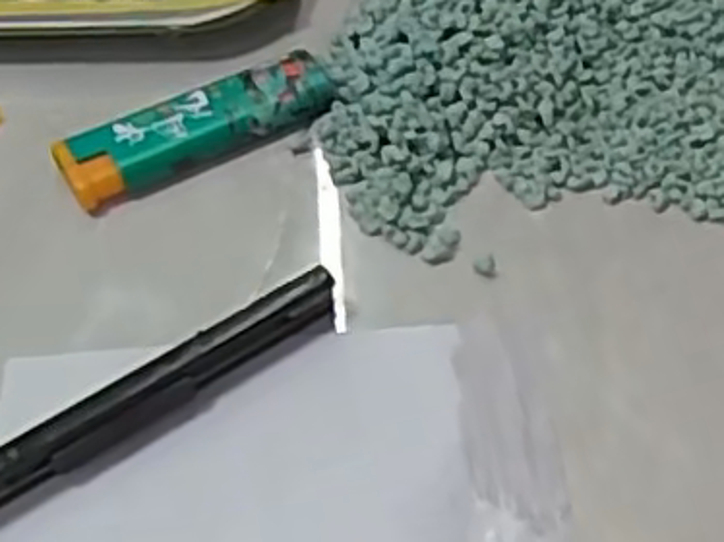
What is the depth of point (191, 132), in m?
0.34
